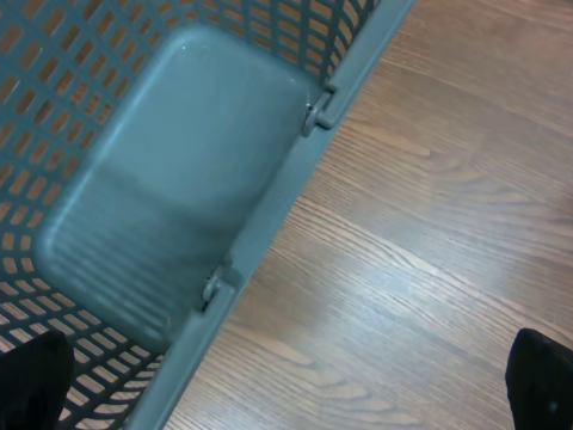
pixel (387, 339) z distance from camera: 43.7 centimetres
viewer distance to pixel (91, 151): 45.8 centimetres
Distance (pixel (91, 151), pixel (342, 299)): 34.4 centimetres
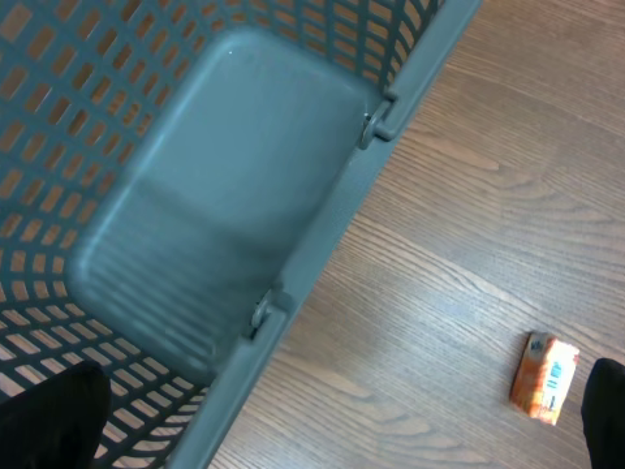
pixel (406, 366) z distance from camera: 43.4 centimetres
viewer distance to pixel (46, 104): 36.4 centimetres
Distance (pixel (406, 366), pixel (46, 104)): 41.1 centimetres
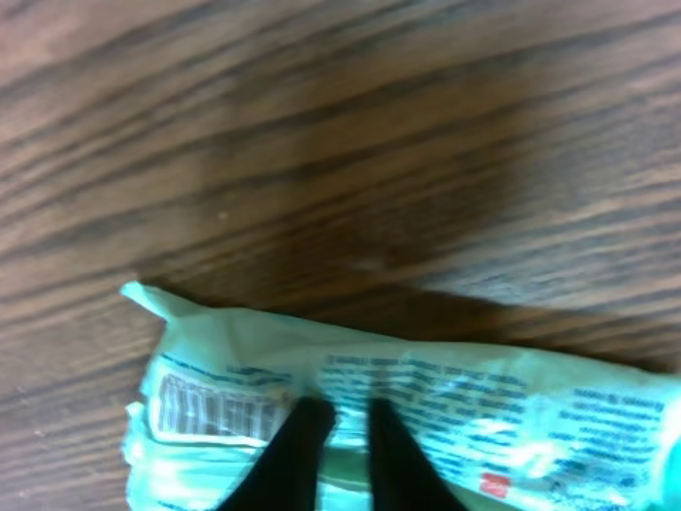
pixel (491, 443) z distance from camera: 10.0 centimetres
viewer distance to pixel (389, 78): 8.3 centimetres
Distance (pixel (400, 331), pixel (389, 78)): 5.3 centimetres
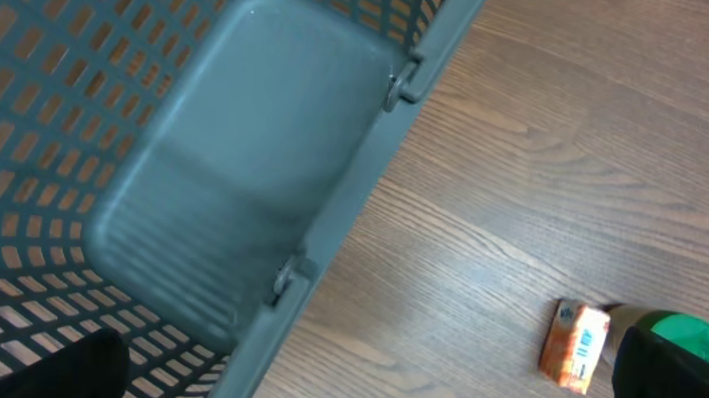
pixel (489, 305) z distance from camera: 43.8 centimetres
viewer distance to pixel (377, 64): 46.6 centimetres
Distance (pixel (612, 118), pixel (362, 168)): 38.5 centimetres
